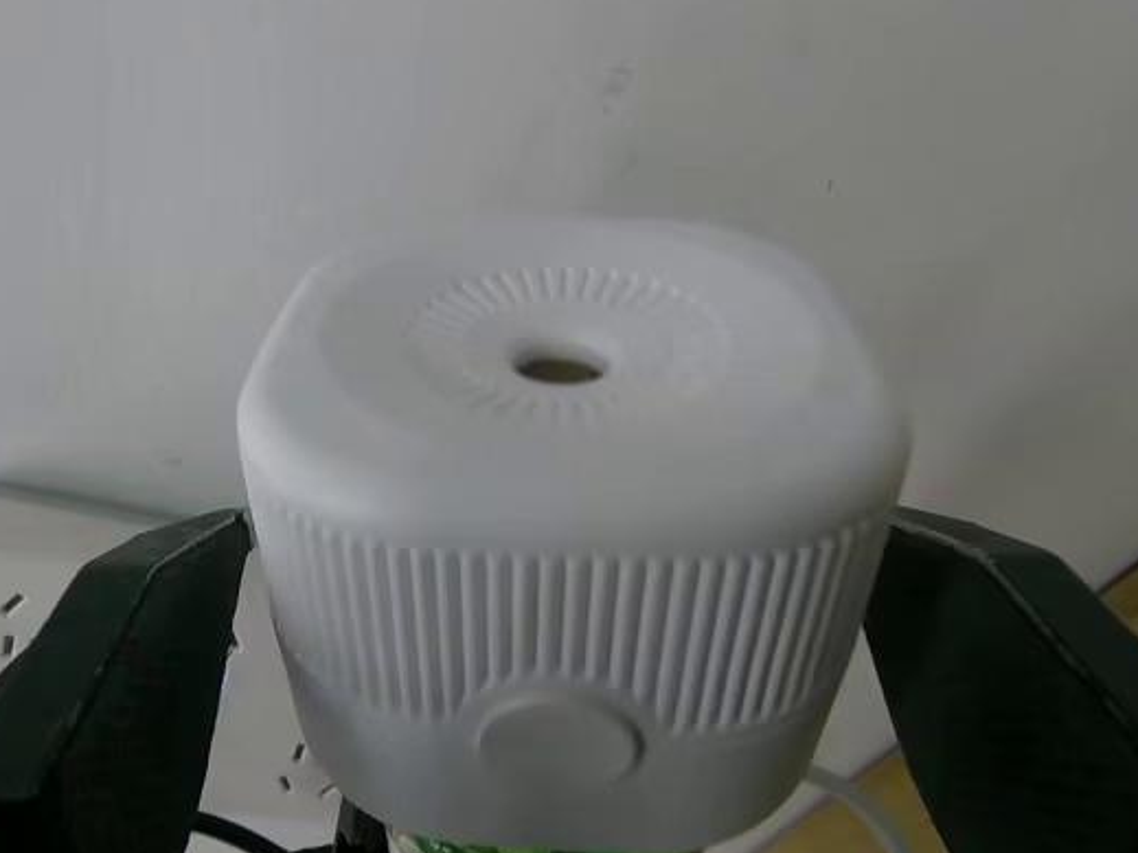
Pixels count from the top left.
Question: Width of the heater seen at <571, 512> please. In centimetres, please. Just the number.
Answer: 5.3

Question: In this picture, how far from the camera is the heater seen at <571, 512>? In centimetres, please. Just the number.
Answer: 6.2

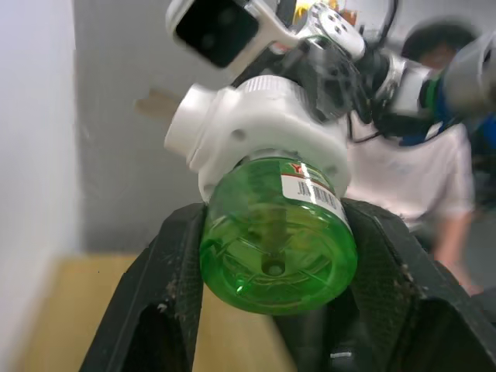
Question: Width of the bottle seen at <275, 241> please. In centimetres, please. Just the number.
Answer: 3.7

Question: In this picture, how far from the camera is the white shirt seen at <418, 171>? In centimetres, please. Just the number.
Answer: 93.5

